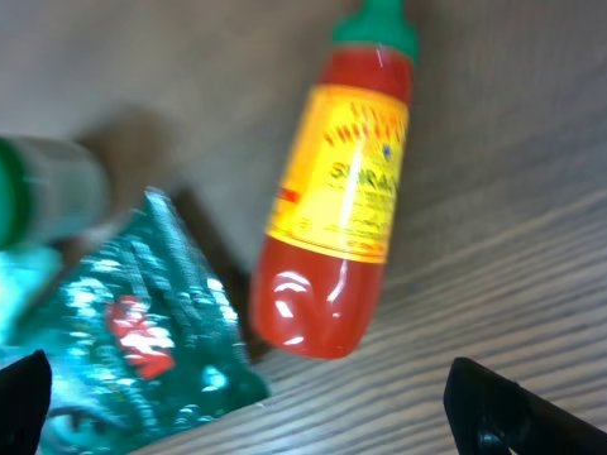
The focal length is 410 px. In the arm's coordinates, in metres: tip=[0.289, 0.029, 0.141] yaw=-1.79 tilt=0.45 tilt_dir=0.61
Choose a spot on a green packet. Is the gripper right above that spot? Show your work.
Green packet: at (134, 330)
Where the gripper would land: (322, 276)
Gap right in the image: about -0.130 m
Gap up in the image: about -0.058 m
Image right, in the arm's axes = (cos(yaw), sin(yaw)) = (cos(-1.79), sin(-1.79)) = (-0.217, -0.976)
Image up, in the arm's axes = (-sin(yaw), cos(yaw)) = (0.976, -0.217)
Move = gap right * image right + gap up * image up = -0.130 * (-0.217, -0.976) + (-0.058) * (0.976, -0.217) = (-0.028, 0.139) m
New position = tip + move = (0.289, 0.029) + (-0.028, 0.139) = (0.261, 0.168) m
Distance to move = sqrt((-0.028)^2 + 0.139^2) = 0.142 m
Lined up (within 0.02 m)? 0.142 >= 0.02, so no
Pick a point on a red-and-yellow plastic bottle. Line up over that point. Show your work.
Red-and-yellow plastic bottle: at (325, 247)
Where the gripper would land: (322, 276)
Gap right in the image: about 0.001 m
Gap up in the image: about 0.014 m
Image right, in the arm's axes = (cos(yaw), sin(yaw)) = (cos(-1.79), sin(-1.79)) = (-0.217, -0.976)
Image up, in the arm's axes = (-sin(yaw), cos(yaw)) = (0.976, -0.217)
Move = gap right * image right + gap up * image up = 0.001 * (-0.217, -0.976) + 0.014 * (0.976, -0.217) = (0.013, -0.004) m
New position = tip + move = (0.289, 0.029) + (0.013, -0.004) = (0.302, 0.025) m
Distance to move = sqrt(0.013^2 + (-0.004)^2) = 0.014 m
Lined up to begin with (within 0.02 m)? 0.014 < 0.02, so yes
